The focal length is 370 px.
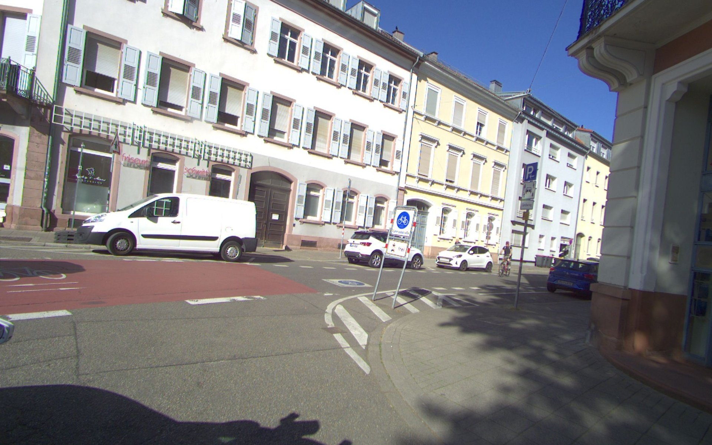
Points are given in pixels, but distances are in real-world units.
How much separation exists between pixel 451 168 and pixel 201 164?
55.3 feet

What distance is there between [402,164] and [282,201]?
27.3 ft

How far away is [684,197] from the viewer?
15.9 ft

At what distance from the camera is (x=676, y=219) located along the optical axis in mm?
4869

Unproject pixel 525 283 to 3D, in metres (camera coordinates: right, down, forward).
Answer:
(7.87, 2.28, 17.18)

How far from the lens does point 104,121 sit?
44.7 feet

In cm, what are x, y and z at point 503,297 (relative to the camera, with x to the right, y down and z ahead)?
(473, 203, 1188)

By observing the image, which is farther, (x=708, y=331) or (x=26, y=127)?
(x=26, y=127)

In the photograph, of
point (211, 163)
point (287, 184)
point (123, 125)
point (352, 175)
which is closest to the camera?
point (123, 125)

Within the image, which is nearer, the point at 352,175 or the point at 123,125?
the point at 123,125

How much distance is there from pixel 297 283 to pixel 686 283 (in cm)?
731

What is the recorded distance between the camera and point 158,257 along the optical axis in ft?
35.3

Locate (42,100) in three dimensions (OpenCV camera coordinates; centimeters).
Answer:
(-1075, -432, 1249)

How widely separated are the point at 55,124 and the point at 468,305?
14804 millimetres

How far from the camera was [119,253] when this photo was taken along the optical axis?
9.85 m

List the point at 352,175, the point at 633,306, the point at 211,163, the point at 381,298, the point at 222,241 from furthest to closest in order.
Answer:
the point at 352,175 → the point at 211,163 → the point at 222,241 → the point at 381,298 → the point at 633,306

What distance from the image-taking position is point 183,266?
9.41 metres

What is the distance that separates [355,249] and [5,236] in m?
11.7

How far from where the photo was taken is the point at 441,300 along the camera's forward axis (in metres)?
9.72

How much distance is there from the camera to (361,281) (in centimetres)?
1113

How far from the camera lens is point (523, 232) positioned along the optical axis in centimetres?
3252

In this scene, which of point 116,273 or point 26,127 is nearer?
point 116,273

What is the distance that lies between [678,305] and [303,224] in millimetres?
15914
